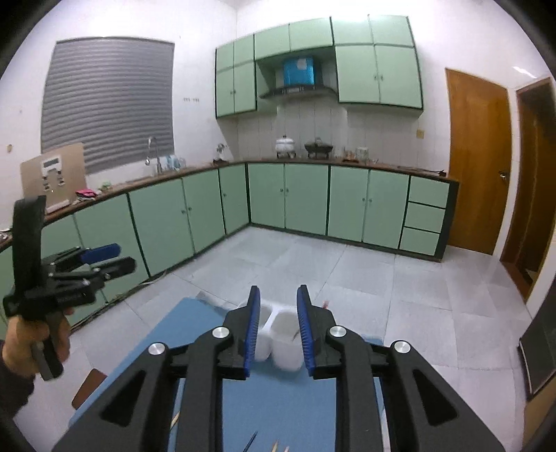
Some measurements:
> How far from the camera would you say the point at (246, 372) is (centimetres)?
6.4 cm
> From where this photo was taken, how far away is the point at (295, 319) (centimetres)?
39.6 cm
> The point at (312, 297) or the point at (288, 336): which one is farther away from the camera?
The point at (312, 297)
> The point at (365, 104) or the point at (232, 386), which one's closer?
The point at (232, 386)
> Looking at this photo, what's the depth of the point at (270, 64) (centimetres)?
189.8 cm
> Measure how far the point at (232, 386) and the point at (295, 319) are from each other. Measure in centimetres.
19.6 cm
